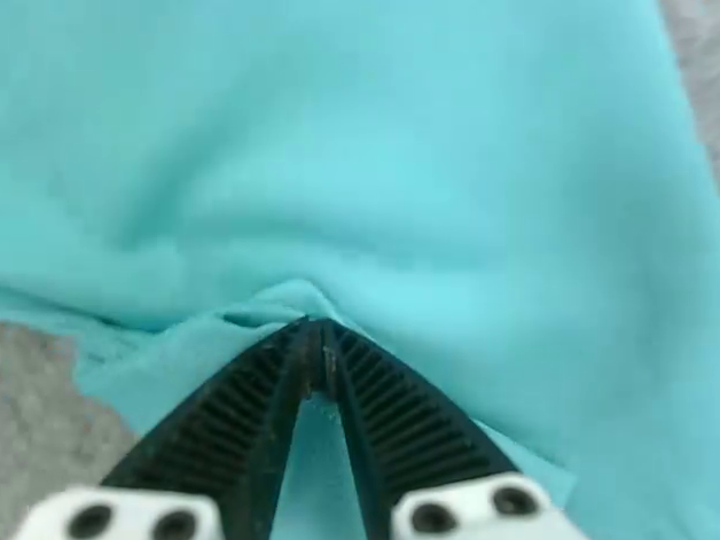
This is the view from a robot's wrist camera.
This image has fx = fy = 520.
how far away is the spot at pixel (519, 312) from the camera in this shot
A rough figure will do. 0.13m
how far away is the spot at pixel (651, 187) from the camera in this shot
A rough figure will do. 0.12m
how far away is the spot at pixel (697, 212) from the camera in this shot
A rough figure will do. 0.12m
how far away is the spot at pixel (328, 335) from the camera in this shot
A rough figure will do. 0.12m
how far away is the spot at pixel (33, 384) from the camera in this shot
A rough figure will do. 0.13m
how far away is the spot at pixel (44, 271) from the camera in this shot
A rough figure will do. 0.12m
